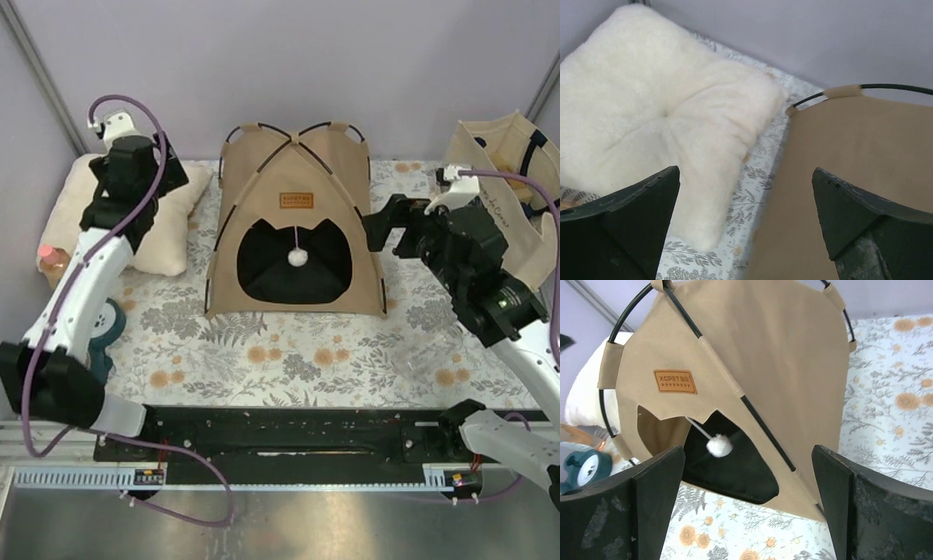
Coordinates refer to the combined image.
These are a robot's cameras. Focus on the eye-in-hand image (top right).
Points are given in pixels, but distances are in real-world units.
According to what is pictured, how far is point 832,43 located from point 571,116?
1.498ft

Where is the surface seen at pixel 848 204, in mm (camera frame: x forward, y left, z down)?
(95, -42, 26)

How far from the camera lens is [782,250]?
1.044 feet

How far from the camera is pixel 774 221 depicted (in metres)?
0.36

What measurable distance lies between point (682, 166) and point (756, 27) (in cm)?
32.5

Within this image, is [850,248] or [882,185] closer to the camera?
[850,248]

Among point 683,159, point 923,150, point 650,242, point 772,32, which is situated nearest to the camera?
point 650,242

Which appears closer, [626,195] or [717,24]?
[626,195]

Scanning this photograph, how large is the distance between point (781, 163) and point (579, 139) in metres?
0.32

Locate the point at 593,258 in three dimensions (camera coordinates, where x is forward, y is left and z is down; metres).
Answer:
(0.068, 0.047, 0.035)

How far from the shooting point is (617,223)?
7.9cm

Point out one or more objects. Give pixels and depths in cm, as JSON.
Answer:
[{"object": "white cushion", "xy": [659, 116], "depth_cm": 37.4}]

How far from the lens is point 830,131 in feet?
1.12

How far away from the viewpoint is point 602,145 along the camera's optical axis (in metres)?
0.31

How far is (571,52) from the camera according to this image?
0.38 m

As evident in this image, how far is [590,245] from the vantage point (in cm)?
6.6

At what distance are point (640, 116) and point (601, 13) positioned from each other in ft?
0.74

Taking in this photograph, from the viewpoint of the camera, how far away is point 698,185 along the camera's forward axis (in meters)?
0.32
